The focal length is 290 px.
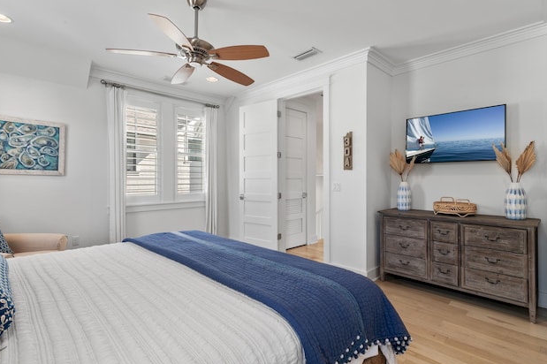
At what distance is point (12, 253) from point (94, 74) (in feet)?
7.47

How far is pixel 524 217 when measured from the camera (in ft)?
8.54

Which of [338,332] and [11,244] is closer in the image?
[338,332]

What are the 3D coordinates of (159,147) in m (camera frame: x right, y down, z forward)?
(-1.71, -0.51, 4.35)

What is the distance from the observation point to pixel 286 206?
4844 mm

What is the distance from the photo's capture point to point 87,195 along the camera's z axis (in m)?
3.75

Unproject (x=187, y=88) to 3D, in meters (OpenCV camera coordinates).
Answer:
(-1.35, -1.47, 4.57)

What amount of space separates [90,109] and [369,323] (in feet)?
13.2

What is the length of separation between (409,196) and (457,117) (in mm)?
1001

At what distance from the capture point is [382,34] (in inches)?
113

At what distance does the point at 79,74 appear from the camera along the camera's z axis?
3.53 meters

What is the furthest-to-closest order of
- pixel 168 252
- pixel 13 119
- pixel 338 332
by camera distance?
1. pixel 13 119
2. pixel 168 252
3. pixel 338 332

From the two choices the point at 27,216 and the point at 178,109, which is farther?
the point at 178,109

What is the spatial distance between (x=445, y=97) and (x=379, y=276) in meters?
2.24

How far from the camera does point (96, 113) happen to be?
3.81m

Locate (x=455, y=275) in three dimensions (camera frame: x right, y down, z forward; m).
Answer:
(1.77, 0.90, 2.79)

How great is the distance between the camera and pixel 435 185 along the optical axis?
337cm

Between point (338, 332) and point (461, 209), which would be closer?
point (338, 332)

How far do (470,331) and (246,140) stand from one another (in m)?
3.64

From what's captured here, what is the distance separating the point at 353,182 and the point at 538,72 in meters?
2.02

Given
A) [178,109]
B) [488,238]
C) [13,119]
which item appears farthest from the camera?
[178,109]

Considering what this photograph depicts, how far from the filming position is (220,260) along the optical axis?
5.97 ft

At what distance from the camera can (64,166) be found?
355 centimetres
